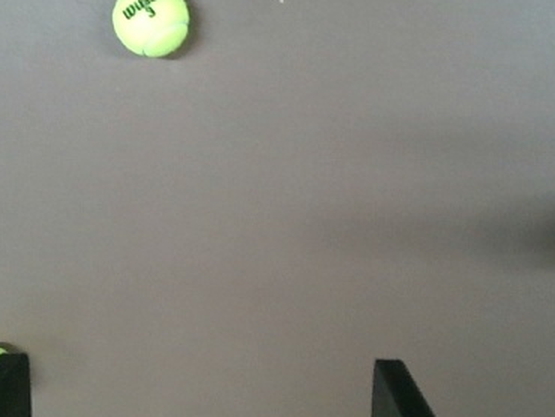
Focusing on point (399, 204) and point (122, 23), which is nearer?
point (122, 23)

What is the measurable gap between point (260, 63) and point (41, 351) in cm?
39.7

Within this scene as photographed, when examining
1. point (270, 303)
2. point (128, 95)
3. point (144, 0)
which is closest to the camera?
point (144, 0)

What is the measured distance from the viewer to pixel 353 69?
1.854 ft

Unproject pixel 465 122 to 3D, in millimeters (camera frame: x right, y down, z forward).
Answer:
(184, -85, 579)

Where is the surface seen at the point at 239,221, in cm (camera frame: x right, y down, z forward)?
(-4.0, 1.3, 60.3)

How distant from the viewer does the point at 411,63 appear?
0.564 meters

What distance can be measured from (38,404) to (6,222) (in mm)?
215

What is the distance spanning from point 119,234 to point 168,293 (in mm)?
82

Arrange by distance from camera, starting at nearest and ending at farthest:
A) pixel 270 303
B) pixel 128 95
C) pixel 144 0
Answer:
1. pixel 144 0
2. pixel 128 95
3. pixel 270 303

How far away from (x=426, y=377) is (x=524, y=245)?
17.4 centimetres

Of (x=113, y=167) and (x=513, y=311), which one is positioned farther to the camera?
(x=513, y=311)

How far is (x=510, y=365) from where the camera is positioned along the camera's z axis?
645mm

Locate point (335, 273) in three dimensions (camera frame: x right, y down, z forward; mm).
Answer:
(59, 67, 618)

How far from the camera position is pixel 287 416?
660mm

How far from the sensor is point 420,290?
624 mm

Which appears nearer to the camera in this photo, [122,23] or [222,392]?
[122,23]

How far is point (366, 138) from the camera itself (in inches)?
22.94

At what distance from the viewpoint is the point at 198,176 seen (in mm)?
591

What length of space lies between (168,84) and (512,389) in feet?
1.596

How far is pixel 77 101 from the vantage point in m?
0.570

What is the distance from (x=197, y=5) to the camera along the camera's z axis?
1.796ft

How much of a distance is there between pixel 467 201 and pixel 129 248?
0.351 m
